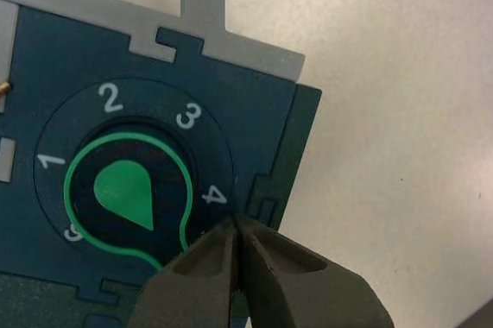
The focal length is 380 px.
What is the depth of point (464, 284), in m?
0.276
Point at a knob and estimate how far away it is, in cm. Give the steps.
Location: (126, 192)
Edge pixels: (64, 186), (192, 200)
Span in pixels = sqrt((192 - 64)^2 + (200 - 186)^2) = 129 px
Physical span ≈ 4.1 cm
Distance = focal length * physical span / span in pixels = 380 * 4.1 / 129 = 12.1 cm
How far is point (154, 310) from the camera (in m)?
0.073
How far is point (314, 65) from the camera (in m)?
0.226
